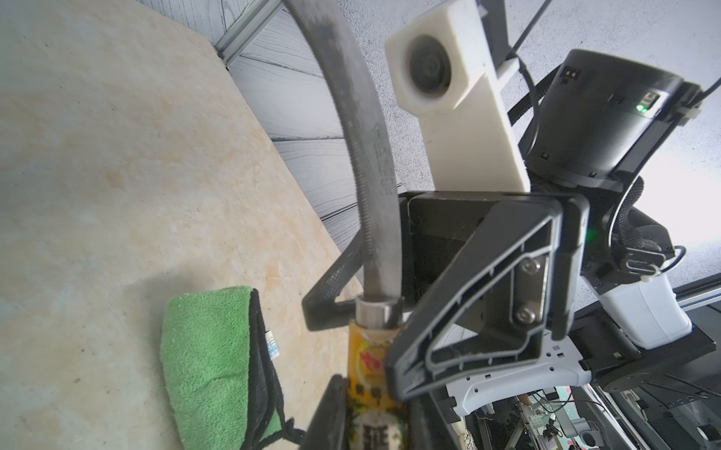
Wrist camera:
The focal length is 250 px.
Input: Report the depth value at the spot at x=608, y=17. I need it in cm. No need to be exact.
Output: Around 46 cm
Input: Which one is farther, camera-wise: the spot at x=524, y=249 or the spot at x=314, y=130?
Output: The spot at x=314, y=130
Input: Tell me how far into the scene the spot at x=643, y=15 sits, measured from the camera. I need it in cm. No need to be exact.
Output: Around 45 cm
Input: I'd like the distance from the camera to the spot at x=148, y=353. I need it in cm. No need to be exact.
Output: Around 22 cm
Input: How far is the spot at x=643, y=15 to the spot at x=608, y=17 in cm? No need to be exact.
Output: Around 6 cm
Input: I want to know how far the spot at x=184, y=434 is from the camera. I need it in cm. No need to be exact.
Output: Around 20 cm
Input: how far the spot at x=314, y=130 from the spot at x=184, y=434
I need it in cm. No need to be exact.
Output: Around 57 cm
